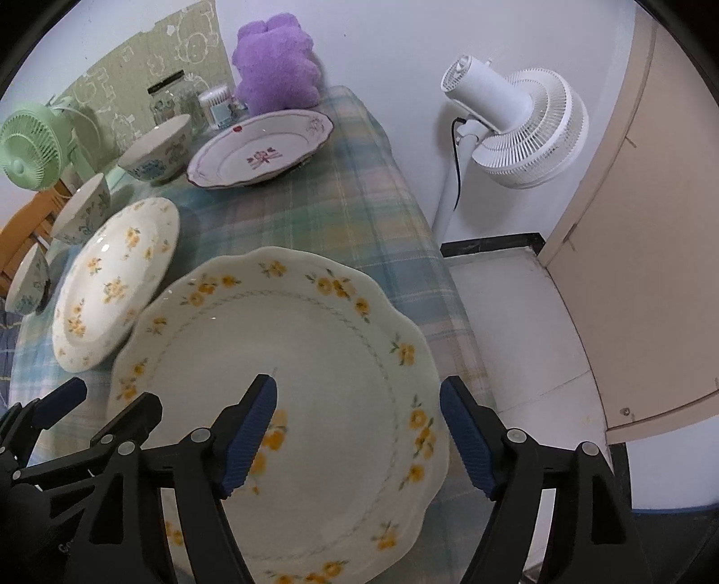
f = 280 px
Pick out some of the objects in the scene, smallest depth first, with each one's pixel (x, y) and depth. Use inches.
1. white floral plate: [349, 463]; 5.4 in
2. white floral bowl: [160, 154]; 9.6 in
3. white floral plate: [259, 148]; 11.7 in
4. white electric fan: [524, 128]; 13.6 in

